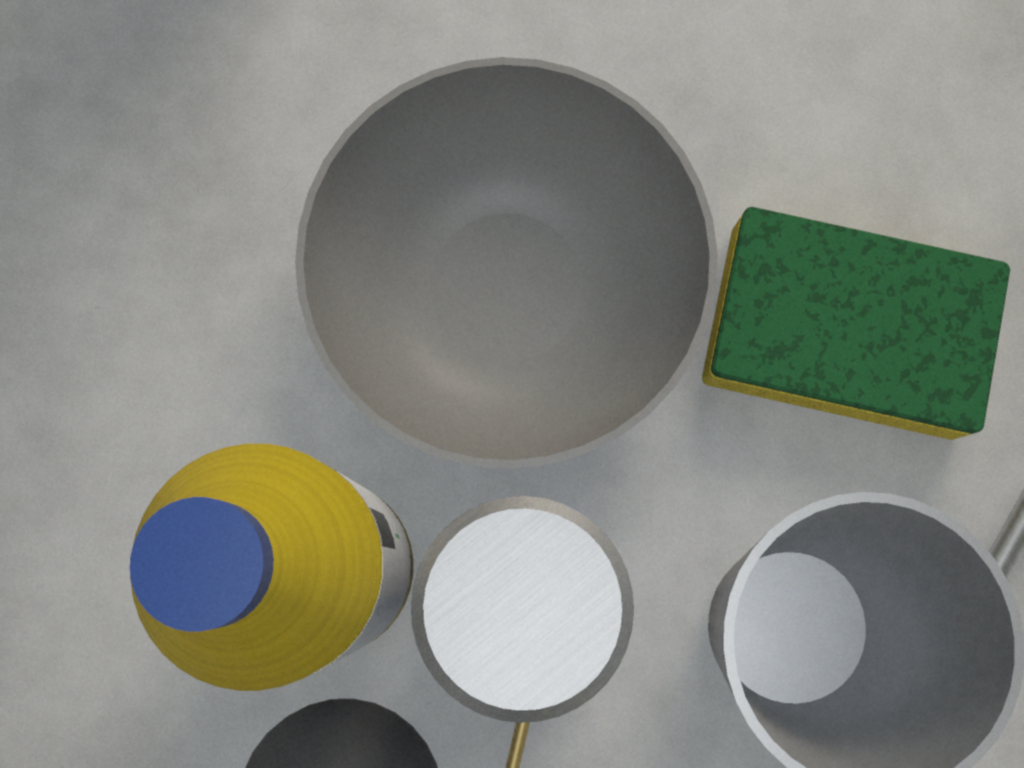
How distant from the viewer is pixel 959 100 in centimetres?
51.2

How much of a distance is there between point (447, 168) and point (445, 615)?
204 millimetres

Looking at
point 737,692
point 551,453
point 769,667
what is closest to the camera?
point 737,692

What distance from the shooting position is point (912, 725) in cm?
40.4

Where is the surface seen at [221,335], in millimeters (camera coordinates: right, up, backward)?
(-117, 20, -495)

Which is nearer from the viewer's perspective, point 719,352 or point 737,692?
point 737,692

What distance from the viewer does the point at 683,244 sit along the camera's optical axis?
0.468 meters

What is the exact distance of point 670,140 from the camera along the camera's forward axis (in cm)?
45.5

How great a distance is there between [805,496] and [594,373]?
9.7 centimetres

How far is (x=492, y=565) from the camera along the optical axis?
1.184 feet

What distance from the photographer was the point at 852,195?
505 mm

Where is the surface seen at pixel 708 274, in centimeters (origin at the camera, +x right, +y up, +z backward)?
(7.2, 4.0, -44.8)

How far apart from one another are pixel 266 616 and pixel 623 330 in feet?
0.734

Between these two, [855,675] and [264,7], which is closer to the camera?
[855,675]

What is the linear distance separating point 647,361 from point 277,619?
0.207m

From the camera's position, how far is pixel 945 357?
0.466 m

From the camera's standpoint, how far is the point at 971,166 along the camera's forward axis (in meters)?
0.507
